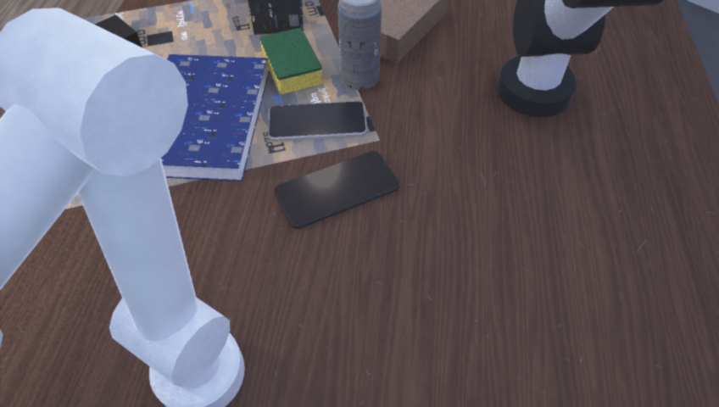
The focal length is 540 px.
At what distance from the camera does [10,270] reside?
1.007ft

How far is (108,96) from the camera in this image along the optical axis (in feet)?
0.856

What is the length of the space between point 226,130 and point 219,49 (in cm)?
21.9

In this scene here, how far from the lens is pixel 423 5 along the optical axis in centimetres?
89.0

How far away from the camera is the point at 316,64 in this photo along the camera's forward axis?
2.681 feet

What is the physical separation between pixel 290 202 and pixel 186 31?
16.71 inches

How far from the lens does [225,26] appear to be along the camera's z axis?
0.931m

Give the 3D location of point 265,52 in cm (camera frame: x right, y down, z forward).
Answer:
(-14.5, -23.4, 83.8)

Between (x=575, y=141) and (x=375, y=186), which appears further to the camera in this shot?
(x=575, y=141)

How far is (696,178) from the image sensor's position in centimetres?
72.6

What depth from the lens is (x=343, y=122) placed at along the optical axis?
2.555ft

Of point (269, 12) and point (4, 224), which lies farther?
point (269, 12)

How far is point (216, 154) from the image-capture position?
717 mm

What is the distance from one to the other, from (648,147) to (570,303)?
0.291 metres

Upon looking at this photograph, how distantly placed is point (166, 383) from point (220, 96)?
420 millimetres

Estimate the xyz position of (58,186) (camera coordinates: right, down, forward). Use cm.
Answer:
(-16.0, -0.9, 28.9)

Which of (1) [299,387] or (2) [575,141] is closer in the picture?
(1) [299,387]
